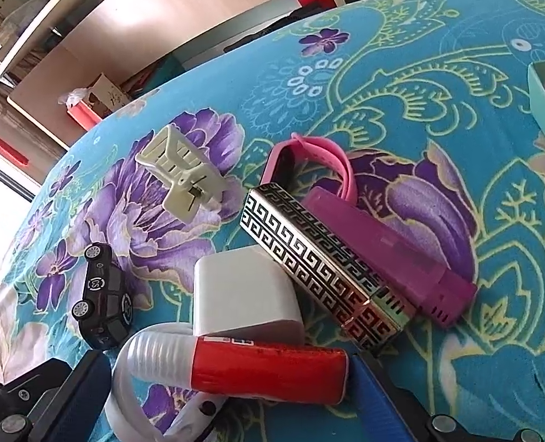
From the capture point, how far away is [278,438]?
0.11m

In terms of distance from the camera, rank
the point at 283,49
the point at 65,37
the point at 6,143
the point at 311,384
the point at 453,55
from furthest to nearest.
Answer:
the point at 65,37 → the point at 6,143 → the point at 283,49 → the point at 453,55 → the point at 311,384

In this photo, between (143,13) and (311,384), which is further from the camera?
(143,13)

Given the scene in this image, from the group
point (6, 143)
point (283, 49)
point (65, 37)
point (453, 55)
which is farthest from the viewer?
point (65, 37)

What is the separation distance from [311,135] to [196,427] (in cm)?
16.5

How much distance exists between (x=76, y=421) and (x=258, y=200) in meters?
0.10

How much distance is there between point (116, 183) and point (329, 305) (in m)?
0.25

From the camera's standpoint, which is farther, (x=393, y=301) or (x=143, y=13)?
(x=143, y=13)

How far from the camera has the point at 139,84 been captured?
4.467 ft

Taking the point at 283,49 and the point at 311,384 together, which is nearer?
the point at 311,384

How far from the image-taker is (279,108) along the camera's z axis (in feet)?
0.75

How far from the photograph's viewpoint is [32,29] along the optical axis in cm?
76.9

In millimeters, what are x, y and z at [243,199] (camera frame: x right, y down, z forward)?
(-17, -12, 194)

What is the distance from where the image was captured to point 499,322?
9.8 cm

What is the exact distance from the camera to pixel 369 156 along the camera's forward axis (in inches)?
6.74

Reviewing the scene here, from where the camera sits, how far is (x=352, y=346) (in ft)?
0.39

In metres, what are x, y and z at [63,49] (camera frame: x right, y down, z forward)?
(-0.940, -0.860, 1.247)

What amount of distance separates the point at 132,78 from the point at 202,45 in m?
0.37

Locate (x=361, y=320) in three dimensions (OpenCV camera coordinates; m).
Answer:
(0.031, 0.033, 0.111)

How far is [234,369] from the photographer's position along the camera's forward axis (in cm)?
10.0

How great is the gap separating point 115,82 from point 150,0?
19.14 inches

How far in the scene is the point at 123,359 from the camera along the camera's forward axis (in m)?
0.11

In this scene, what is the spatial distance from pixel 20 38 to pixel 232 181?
1.15 meters
